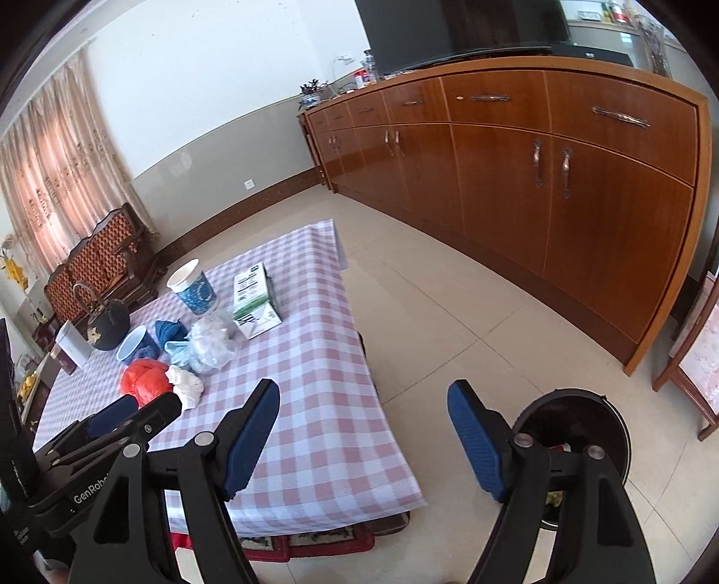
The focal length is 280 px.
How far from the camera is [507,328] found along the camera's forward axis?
0.77 m

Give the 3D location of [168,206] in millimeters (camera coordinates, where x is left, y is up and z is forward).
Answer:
(1844, 981, 2017)

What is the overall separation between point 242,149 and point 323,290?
8.057ft

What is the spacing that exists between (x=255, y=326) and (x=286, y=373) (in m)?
0.09

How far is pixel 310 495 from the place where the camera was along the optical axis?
17.6 centimetres

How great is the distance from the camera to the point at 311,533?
41.2 cm

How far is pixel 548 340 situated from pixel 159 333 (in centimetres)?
94.3

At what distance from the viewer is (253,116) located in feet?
6.30

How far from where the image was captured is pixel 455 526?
1.406 ft

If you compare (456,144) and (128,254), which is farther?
(128,254)

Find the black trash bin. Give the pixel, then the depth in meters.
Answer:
(579, 413), 0.360 meters

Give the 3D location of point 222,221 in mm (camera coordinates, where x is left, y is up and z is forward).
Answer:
(1367, 858, 2356)

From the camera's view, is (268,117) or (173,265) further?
(173,265)

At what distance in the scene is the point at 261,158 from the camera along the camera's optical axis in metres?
2.20

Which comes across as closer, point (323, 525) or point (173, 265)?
point (323, 525)

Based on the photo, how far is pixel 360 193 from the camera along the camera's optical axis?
1729mm

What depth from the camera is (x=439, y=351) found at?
79.0cm

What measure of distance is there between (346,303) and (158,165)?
2641mm
